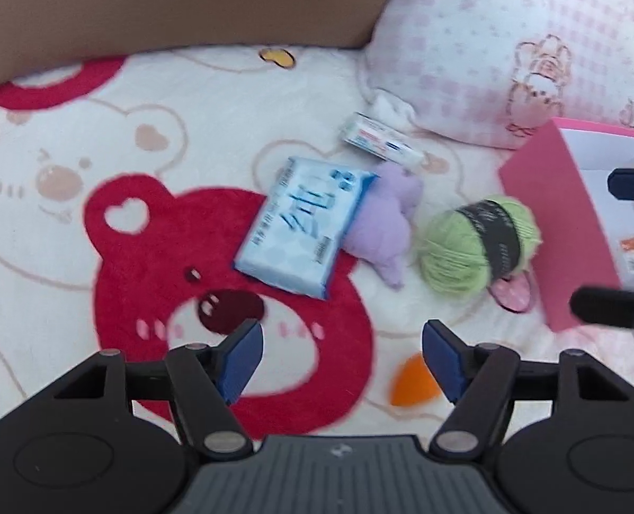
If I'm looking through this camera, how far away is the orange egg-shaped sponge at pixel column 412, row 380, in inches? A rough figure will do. ~12 inches.
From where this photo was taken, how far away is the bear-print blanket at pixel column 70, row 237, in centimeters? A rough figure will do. ~29 centimeters.
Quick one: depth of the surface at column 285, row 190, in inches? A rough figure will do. ~13 inches.
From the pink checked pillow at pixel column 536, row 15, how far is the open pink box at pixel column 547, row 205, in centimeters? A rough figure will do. ~22 centimeters.
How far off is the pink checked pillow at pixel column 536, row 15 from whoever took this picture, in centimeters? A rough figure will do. ~33 centimeters.
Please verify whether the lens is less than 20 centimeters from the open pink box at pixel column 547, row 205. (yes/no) No.
